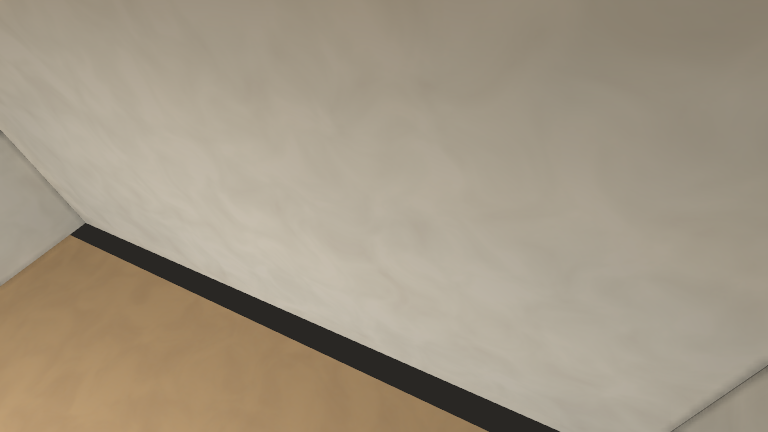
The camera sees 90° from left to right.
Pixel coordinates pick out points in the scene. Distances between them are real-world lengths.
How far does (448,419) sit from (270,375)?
1.392 m

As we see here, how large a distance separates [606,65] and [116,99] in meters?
2.504

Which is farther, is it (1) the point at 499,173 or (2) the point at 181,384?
(2) the point at 181,384

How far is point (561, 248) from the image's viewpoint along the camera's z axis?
1.505 meters

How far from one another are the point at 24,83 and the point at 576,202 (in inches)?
139.41

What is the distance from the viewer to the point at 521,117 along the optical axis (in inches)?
47.84

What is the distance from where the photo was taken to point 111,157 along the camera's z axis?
2.871 metres

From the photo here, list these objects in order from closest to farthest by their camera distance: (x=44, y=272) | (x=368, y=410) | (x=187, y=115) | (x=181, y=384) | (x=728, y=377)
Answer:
(x=728, y=377) → (x=187, y=115) → (x=368, y=410) → (x=181, y=384) → (x=44, y=272)

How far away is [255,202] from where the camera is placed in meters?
2.352

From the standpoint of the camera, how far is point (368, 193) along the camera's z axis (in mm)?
1808

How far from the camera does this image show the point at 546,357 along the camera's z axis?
81.44 inches

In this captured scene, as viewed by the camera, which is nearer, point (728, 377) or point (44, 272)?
point (728, 377)

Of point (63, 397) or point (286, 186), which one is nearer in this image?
point (286, 186)

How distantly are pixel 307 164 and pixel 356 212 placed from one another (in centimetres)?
33.7

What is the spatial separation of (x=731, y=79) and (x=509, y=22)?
53.9 cm

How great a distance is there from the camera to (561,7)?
3.184 ft

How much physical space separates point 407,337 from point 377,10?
2102 millimetres

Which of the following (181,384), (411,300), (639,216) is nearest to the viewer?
(639,216)

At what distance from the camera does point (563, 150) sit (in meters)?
1.227

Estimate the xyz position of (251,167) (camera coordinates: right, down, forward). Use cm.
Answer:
(-72.2, -26.4, 210.8)

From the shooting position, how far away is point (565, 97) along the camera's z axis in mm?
1114

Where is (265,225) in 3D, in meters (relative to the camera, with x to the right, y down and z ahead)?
(-0.765, 0.061, 2.498)

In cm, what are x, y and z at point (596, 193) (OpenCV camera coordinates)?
(70.2, -7.4, 127.7)
